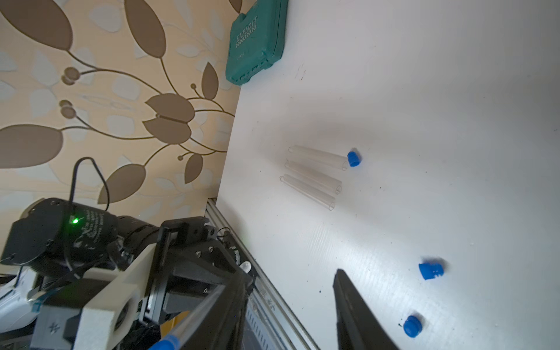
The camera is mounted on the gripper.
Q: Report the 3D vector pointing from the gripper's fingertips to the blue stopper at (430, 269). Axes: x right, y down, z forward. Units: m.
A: (0.162, 0.051, 0.123)
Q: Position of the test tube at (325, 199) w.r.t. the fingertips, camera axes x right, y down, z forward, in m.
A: (0.072, -0.004, 0.253)
